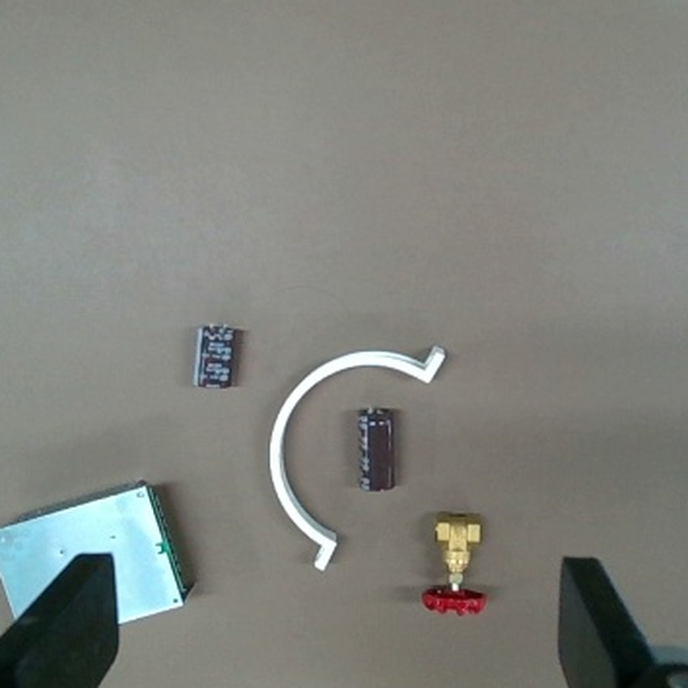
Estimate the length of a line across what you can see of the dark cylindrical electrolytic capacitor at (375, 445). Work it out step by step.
Actual span ~ 6.4 cm
Opposite edges: (375, 408), (377, 490)
Apparent span = sqrt((377 - 375)**2 + (490 - 408)**2) = 82 px
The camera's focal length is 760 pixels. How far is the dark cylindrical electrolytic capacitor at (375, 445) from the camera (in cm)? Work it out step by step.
Distance from the camera = focal length * actual span / apparent span = 760 * 6.4 / 82 = 59.3 cm
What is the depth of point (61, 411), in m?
0.610
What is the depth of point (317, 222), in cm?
60.8
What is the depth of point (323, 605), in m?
0.622
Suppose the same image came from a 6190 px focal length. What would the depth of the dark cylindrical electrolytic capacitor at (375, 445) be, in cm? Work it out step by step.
Distance from the camera = focal length * actual span / apparent span = 6190 * 6.4 / 82 = 483.1 cm
